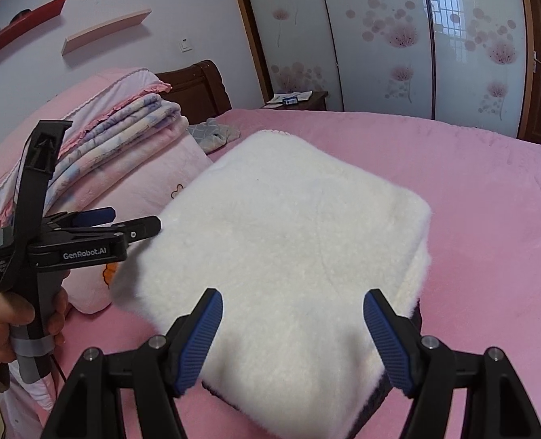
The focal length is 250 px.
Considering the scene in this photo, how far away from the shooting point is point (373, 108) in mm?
1584

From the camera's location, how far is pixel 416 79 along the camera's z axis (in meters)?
1.26

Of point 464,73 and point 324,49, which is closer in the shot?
point 464,73

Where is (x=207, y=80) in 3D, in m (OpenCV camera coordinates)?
(-0.396, -0.835, 1.279)

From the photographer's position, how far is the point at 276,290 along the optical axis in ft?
0.57

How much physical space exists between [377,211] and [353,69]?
5.627 feet

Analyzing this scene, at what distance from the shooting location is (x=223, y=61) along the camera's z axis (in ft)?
4.82

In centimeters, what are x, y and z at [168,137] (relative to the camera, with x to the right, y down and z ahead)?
(-27.9, -22.2, 60.0)

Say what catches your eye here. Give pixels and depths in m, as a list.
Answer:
- small grey cloth (215, 134): 1.115 m

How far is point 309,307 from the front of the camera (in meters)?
0.16

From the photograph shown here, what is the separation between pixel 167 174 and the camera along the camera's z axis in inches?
24.29

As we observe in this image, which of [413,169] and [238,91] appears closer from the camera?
[413,169]

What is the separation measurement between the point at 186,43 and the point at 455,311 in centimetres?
176.5

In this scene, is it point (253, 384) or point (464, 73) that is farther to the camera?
point (464, 73)

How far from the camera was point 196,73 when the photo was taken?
1.22 meters

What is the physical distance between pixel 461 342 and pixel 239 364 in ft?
1.28

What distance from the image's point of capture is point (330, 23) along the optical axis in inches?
50.48

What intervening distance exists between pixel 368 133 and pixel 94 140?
93.3 centimetres
